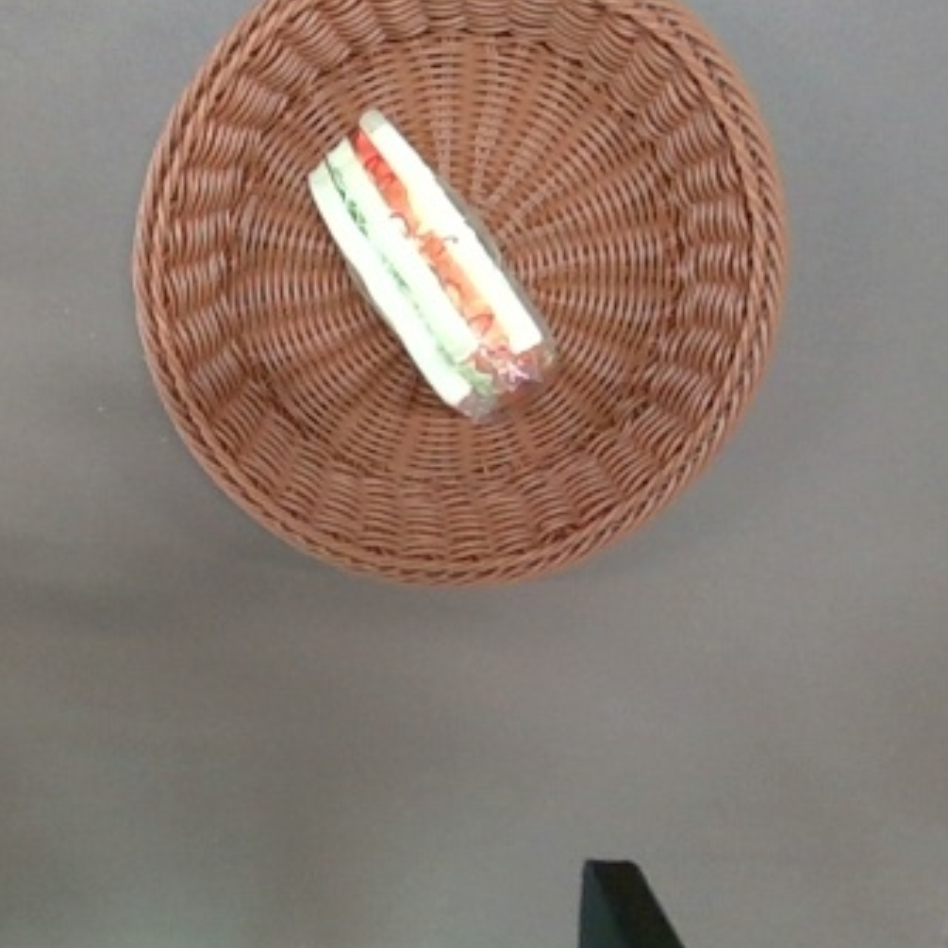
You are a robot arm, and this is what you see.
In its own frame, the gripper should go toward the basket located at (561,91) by 11 cm right and 19 cm up.
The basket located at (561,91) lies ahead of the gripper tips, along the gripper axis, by 38 cm.
